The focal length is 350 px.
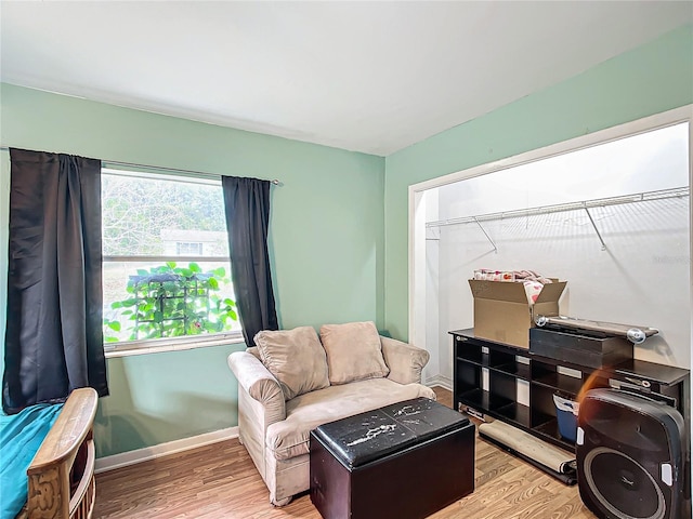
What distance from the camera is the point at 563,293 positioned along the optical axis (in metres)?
2.85

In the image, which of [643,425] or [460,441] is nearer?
[643,425]

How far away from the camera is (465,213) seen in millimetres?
3701

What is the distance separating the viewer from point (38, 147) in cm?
218

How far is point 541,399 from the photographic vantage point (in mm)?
2715

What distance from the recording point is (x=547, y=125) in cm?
222

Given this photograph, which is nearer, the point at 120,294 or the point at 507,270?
the point at 120,294

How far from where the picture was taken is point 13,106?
2.12m

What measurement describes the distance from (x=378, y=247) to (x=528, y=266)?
4.58 feet

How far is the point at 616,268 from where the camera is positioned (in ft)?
8.35

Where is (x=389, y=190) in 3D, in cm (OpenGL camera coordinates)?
(44, 70, -356)

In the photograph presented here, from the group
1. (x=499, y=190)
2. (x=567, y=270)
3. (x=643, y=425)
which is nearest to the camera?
(x=643, y=425)

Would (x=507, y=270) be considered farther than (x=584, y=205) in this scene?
Yes

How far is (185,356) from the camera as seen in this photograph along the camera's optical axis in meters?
2.61

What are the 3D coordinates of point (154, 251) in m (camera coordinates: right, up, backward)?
(-1.42, 0.06, -2.58)

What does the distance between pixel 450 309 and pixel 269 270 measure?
208 cm

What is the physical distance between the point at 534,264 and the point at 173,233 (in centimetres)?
303

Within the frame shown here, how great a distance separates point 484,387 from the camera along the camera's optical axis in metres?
3.29

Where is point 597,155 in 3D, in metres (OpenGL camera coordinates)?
(1.91, 0.80, -2.66)

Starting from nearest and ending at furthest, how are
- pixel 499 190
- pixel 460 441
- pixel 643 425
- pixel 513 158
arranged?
pixel 643 425 → pixel 460 441 → pixel 513 158 → pixel 499 190

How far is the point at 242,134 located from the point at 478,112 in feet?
6.05

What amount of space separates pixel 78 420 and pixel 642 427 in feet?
8.70

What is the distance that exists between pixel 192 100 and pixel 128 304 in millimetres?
1497
